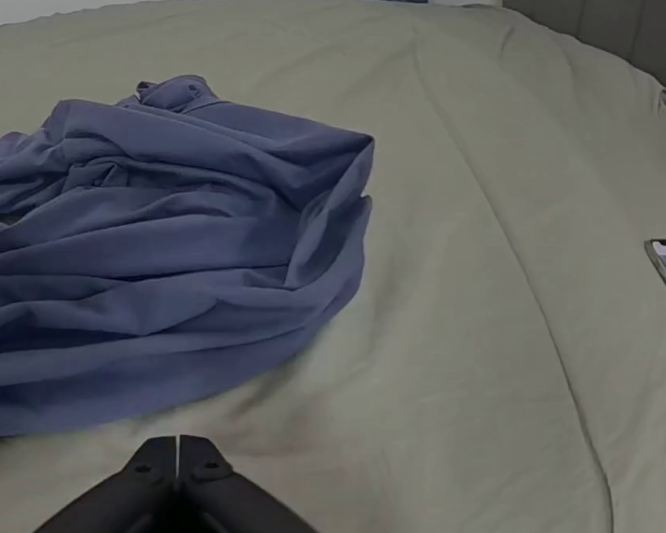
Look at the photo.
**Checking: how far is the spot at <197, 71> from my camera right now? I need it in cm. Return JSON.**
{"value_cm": 47.4}

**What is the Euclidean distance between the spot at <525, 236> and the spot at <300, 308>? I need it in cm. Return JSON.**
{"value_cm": 20.7}

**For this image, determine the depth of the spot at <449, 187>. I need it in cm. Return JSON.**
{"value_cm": 36.3}

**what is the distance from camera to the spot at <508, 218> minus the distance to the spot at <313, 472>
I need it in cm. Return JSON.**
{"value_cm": 15.8}

